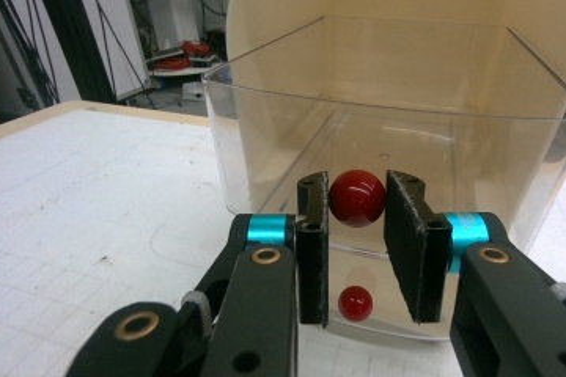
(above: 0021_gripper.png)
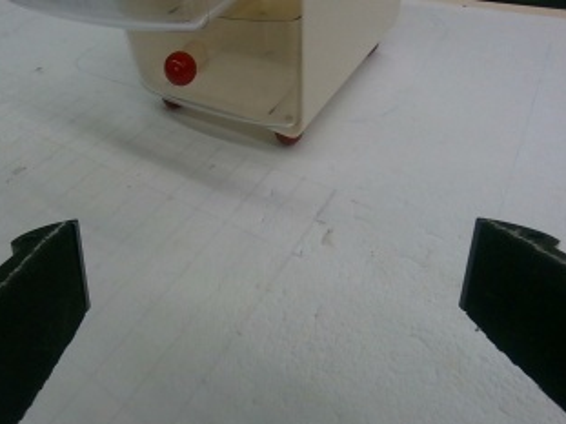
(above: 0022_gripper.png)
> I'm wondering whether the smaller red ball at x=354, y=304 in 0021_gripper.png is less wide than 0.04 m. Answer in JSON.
{"value": true}
